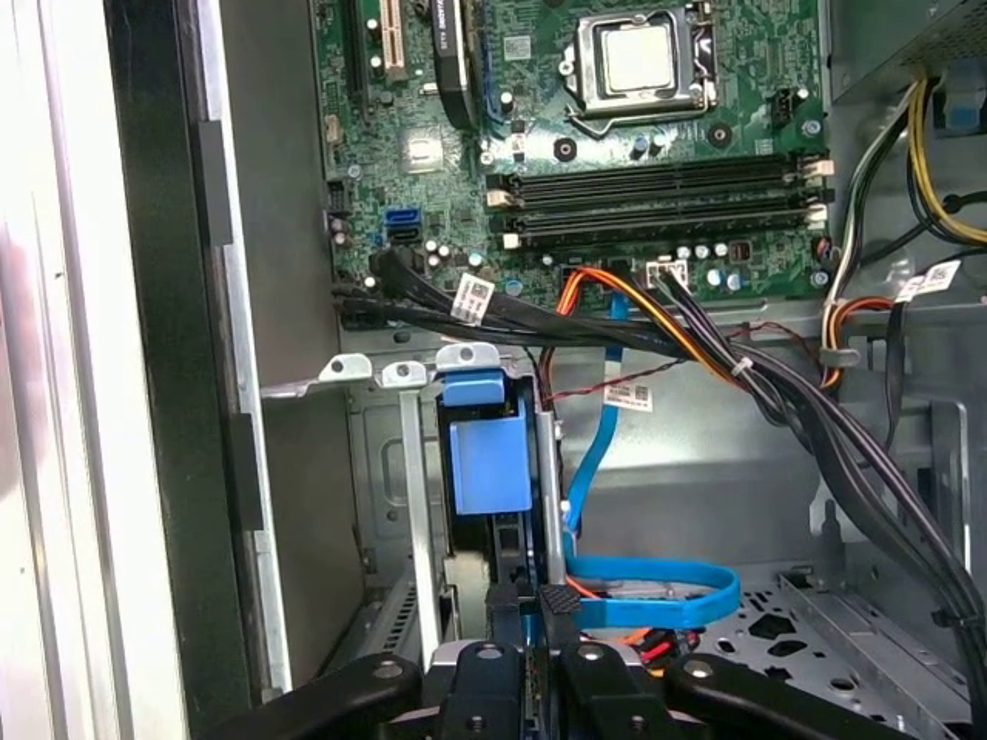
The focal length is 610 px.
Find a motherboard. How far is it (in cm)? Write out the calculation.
Pixel: (515, 142)
Opposite edges: (324, 153), (825, 153)
Size in the image = 825 − 324 = 501 px
Actual size ≈ 24.3 cm
Depth = focal length × actual size ÷ size in the image = 610 × 24.3 ÷ 501 = 29.6 cm
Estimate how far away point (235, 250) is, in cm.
15.9
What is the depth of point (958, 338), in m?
0.214
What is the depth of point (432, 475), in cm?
17.7
